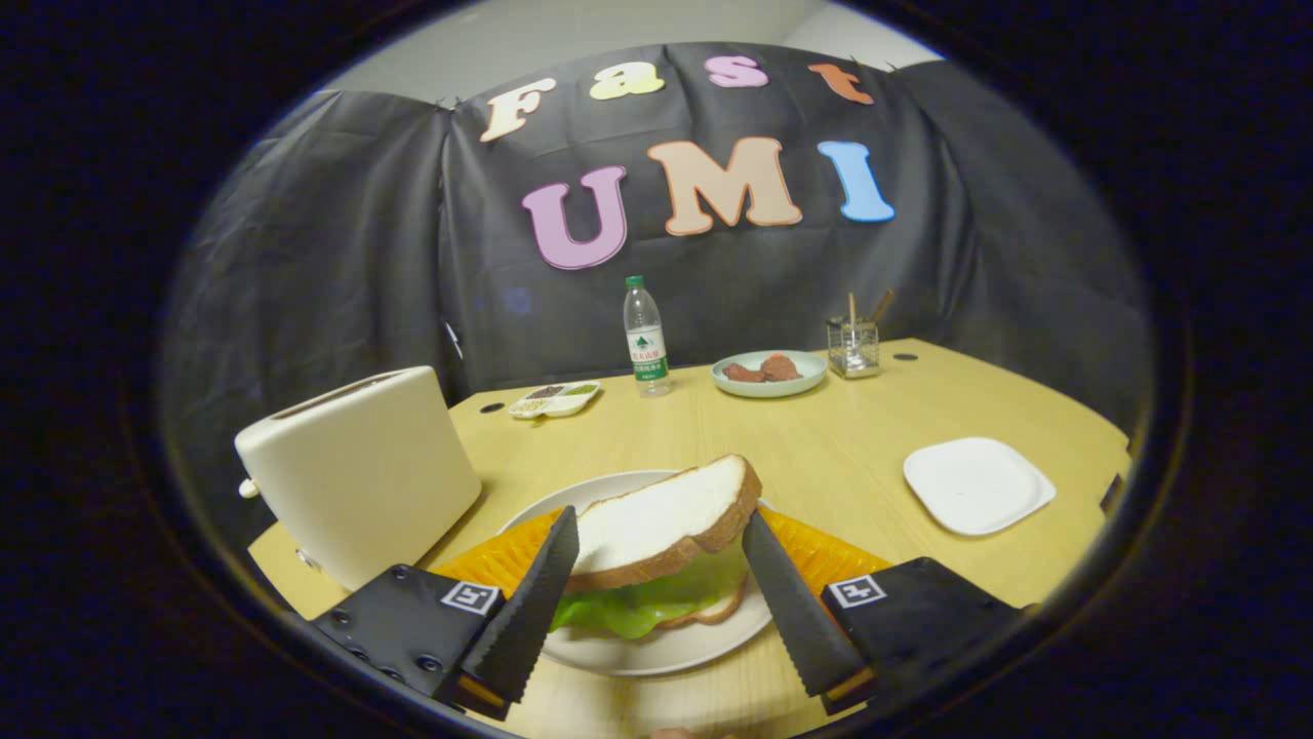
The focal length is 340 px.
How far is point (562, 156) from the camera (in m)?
0.735
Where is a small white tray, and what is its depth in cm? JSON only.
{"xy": [562, 403], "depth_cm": 58.8}
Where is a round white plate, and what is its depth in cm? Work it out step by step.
Location: (808, 362)
Endpoints: (712, 377), (825, 370)
Apparent size = √((825 - 712)² + (377 - 370)²) = 113 px
True size ≈ 21.3 cm
Depth = focal length · true size / apparent size = 340 · 21.3 / 113 = 64.1 cm
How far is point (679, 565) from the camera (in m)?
0.120
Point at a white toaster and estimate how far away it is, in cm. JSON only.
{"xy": [390, 485], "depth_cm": 18.7}
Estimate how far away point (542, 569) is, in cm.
8.8
